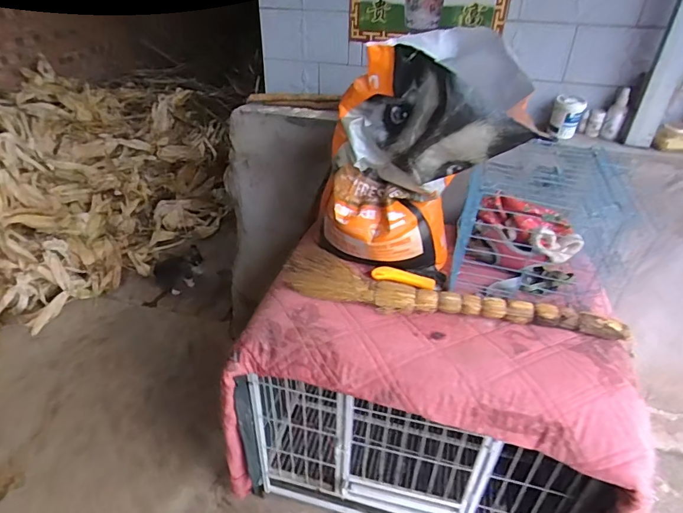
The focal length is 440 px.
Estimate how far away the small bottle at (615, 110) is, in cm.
106.3
